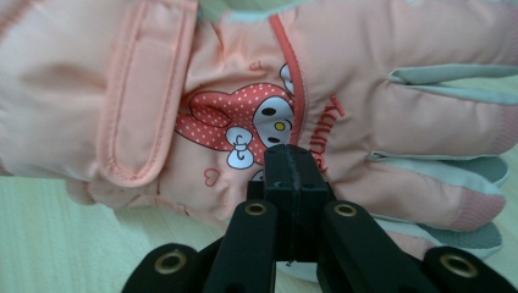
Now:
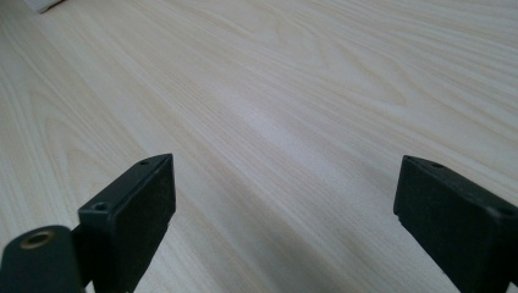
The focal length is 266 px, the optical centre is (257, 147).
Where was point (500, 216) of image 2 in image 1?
on the gripper
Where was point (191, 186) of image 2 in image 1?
hidden
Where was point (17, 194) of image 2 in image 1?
[24, 243]
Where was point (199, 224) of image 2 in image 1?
out of view
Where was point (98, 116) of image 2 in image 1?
hidden
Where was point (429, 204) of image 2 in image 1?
on the gripper
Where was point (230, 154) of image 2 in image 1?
hidden
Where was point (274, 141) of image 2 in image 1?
hidden
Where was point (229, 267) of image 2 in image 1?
out of view
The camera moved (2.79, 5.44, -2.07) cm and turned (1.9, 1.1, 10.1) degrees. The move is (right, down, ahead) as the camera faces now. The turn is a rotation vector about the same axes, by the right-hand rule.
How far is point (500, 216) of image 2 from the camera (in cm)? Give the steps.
Same point in image 1: it moves with the camera, so can't triangulate
Estimated depth ~ 5.8 cm
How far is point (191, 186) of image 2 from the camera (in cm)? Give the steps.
Same point in image 1: hidden, so can't triangulate
Estimated depth ~ 15.5 cm
